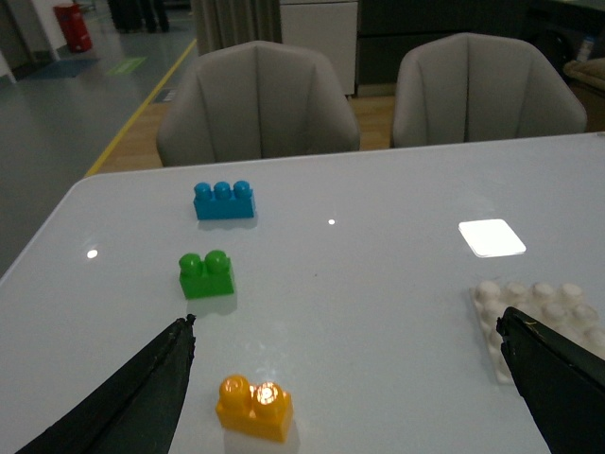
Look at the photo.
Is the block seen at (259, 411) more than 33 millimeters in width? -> yes
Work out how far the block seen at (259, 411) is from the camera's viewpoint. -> Somewhere near 32.3 centimeters.
